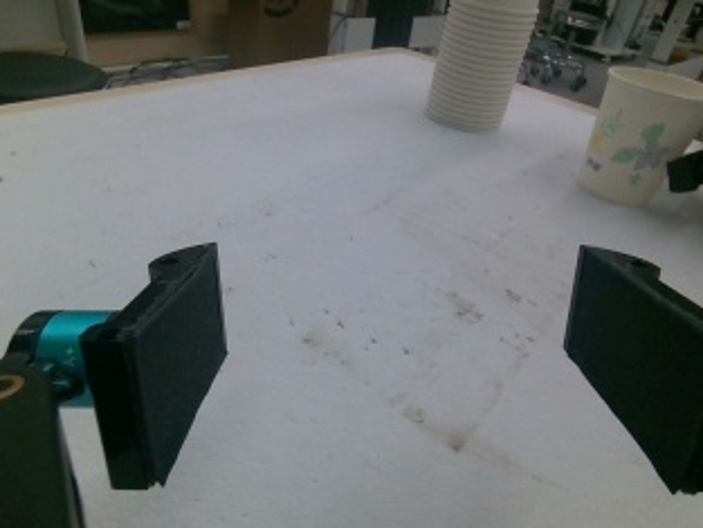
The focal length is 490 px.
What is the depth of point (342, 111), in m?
0.431
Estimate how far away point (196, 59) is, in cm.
263.8
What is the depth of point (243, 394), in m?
0.175
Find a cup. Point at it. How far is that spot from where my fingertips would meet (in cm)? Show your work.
Where the fingertips would meet: pixel (394, 301), depth ≈ 11.4 cm
Cup: pixel (659, 106), depth ≈ 30.4 cm
Ahead = object depth − fingertip depth = 30.4 − 11.4 = 19.0 cm
Right of the fingertips ≈ 18.3 cm
Down from the fingertips ≈ -11.0 cm
Straight-line distance = √(ahead² + right² + down²) = √(19.0² + 18.3² + (-11.0)²) = 28.6 cm
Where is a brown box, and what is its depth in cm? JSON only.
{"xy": [277, 28], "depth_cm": 241.3}
